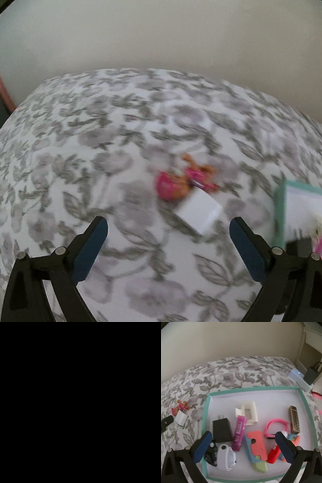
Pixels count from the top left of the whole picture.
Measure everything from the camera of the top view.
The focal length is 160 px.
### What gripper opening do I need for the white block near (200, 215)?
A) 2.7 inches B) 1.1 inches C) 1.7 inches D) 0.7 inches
C

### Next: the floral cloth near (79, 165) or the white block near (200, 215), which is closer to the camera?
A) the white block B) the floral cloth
A

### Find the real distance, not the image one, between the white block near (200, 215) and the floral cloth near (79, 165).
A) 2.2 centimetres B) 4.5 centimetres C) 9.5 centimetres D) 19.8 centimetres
D

